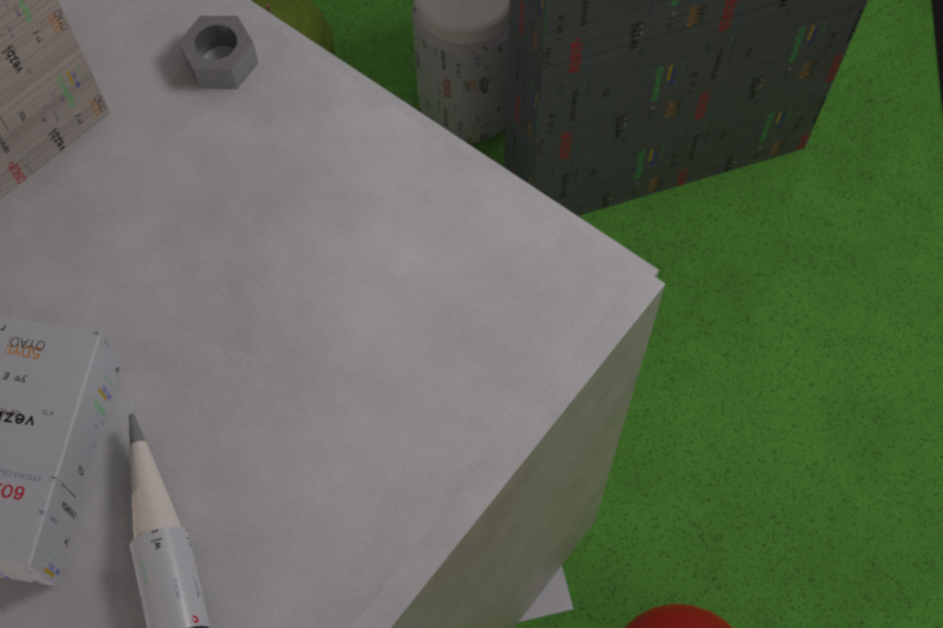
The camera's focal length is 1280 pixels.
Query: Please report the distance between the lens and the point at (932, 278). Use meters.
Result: 0.829
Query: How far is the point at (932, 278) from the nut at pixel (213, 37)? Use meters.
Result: 0.519
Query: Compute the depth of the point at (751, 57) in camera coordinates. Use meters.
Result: 0.741
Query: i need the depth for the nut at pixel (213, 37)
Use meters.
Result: 0.512
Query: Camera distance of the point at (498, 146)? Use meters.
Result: 0.873
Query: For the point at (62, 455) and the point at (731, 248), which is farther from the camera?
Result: point at (731, 248)
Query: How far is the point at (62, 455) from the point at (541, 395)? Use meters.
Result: 0.163
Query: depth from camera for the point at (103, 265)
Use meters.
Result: 0.476
